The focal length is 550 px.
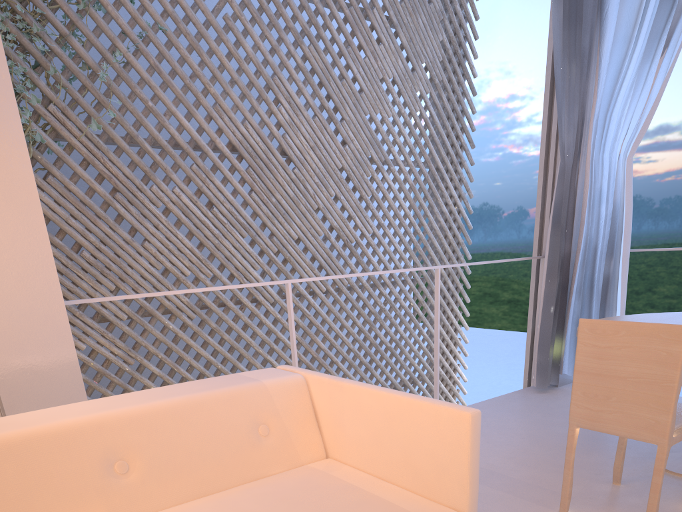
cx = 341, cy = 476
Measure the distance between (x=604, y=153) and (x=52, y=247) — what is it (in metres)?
2.22

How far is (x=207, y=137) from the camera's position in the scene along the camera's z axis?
3.94 meters

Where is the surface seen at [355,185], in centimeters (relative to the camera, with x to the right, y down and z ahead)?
(9, -185, 347)

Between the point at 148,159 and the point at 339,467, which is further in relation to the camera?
the point at 148,159

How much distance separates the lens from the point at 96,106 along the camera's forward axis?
7.99 ft

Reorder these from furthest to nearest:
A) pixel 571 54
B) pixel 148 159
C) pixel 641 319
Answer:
pixel 148 159
pixel 571 54
pixel 641 319

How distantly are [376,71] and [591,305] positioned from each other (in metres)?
2.42

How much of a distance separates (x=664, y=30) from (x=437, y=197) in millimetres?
2533

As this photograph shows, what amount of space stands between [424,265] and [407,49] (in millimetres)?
1328

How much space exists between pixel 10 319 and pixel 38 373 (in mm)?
106

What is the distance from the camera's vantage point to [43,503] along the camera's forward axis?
75 cm

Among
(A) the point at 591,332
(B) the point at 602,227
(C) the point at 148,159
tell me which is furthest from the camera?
(C) the point at 148,159

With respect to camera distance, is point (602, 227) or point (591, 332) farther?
point (602, 227)

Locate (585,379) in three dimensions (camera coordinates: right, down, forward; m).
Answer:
(0.47, -0.19, 1.06)

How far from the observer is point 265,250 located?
10.3 ft

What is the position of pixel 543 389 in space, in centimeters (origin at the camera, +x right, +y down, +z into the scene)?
(77, -33, 208)

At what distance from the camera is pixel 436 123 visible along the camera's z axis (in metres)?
3.83

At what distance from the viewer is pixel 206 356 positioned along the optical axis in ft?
9.96

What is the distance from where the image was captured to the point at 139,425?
83cm

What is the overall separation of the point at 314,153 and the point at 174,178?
3.13 feet

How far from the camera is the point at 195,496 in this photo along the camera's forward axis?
869mm

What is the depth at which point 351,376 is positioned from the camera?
3.84m

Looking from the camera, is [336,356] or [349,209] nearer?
[349,209]
